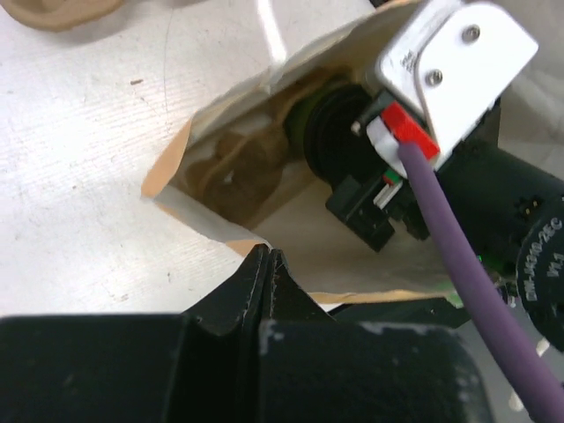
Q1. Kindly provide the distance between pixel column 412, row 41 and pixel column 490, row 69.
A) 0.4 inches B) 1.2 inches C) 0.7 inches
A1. B

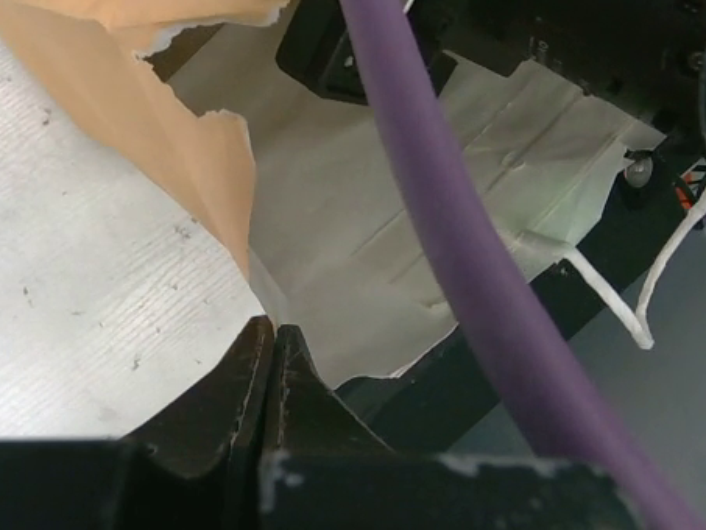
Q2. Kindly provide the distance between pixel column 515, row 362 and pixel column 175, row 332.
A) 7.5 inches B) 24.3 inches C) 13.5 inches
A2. C

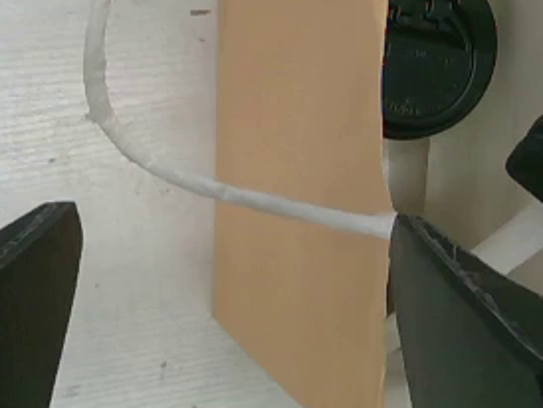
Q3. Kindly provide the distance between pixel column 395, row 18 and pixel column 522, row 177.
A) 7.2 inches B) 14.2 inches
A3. A

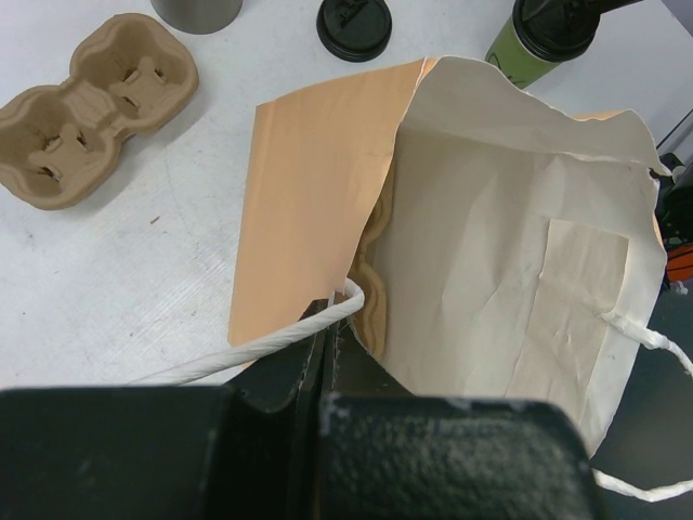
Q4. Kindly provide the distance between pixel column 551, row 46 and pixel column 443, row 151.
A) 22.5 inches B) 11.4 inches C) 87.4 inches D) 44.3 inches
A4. B

